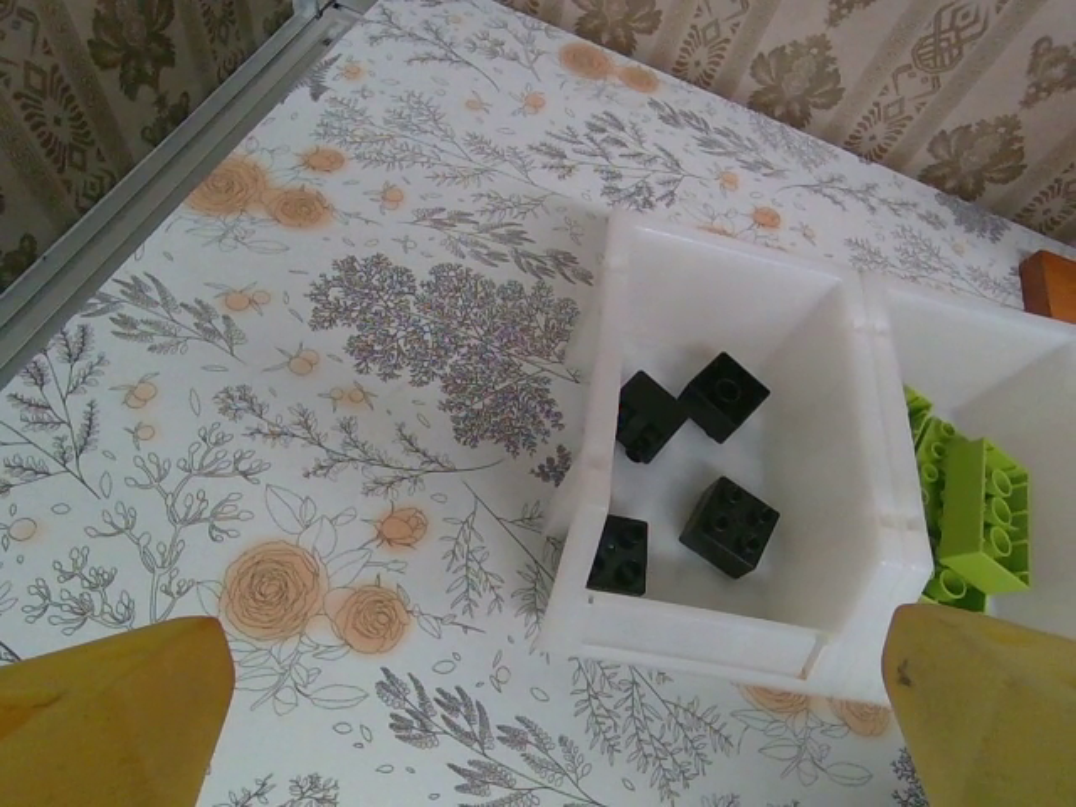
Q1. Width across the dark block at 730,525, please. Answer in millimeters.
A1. ~34 mm

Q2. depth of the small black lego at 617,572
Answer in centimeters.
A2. ~27.1 cm

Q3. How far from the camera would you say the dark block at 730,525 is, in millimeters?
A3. ~290 mm

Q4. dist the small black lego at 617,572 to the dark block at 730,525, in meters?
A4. ~0.058 m

